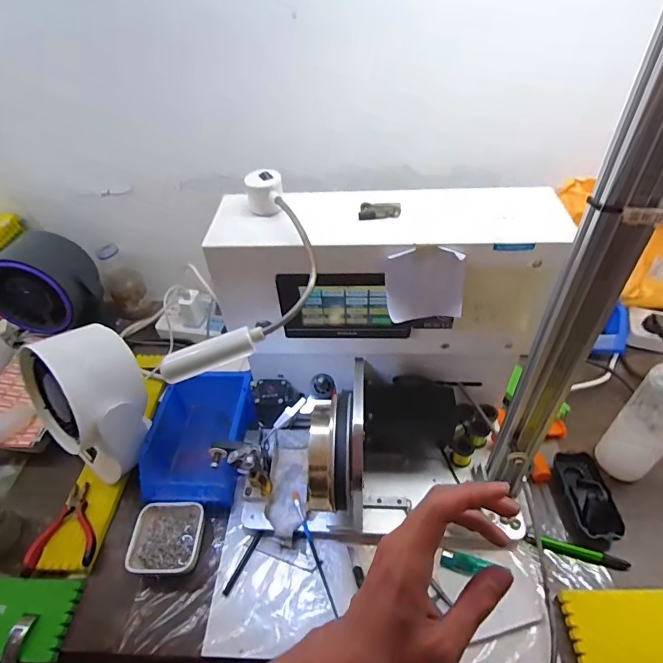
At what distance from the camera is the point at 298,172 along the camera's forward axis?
70.2cm

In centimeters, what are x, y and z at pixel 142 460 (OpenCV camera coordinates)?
(-25.4, 17.3, 58.0)

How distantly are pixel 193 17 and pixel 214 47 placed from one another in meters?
0.044

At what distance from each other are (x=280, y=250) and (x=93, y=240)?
0.560m

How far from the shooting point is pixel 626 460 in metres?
0.578

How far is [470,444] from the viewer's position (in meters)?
0.574

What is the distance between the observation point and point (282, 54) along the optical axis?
64.3 centimetres

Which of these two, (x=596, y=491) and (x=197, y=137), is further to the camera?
(x=197, y=137)

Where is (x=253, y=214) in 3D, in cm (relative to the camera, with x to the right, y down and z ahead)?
(-8.1, -12.2, 45.2)

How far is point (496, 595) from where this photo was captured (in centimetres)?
26.1

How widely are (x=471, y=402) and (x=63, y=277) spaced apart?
2.199ft

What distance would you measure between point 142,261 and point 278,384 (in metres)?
0.463

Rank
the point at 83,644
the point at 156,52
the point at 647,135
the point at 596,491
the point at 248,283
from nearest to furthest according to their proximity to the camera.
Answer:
the point at 647,135, the point at 248,283, the point at 83,644, the point at 596,491, the point at 156,52

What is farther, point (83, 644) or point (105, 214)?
point (105, 214)

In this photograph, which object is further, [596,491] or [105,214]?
[105,214]

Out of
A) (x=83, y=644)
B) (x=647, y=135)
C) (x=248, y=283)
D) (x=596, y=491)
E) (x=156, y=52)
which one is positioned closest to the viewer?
(x=647, y=135)

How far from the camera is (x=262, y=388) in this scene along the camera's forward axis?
1.939 ft

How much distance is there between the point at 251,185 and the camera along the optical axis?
430 mm

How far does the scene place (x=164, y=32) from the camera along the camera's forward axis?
636mm

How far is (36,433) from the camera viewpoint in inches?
26.58

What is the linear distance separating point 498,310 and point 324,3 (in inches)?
19.52

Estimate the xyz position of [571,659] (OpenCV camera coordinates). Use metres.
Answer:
(0.248, 0.338, 0.446)

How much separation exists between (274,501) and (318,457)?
0.179 m
